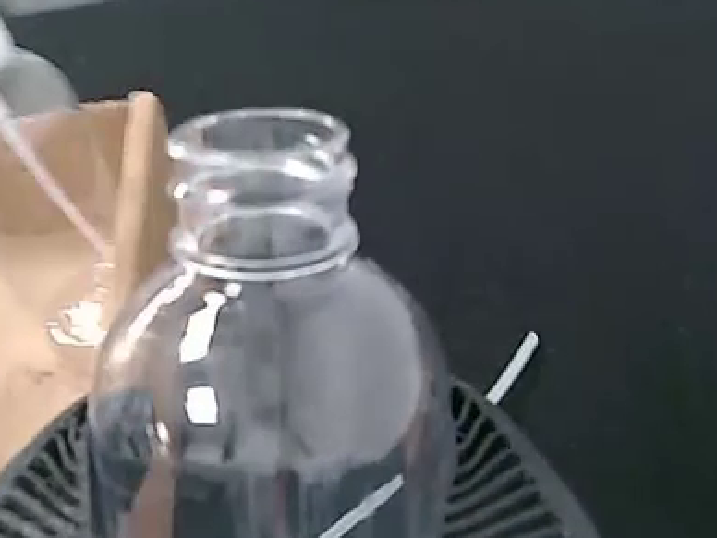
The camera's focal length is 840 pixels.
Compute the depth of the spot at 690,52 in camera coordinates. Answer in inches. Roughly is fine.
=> Around 12 inches
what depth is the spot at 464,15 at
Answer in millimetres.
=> Around 347 millimetres
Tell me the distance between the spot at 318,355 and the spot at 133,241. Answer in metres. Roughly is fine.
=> Around 0.13 metres
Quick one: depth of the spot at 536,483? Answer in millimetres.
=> Around 104 millimetres
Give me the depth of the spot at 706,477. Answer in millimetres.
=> Around 215 millimetres
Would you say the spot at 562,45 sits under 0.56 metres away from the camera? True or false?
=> True
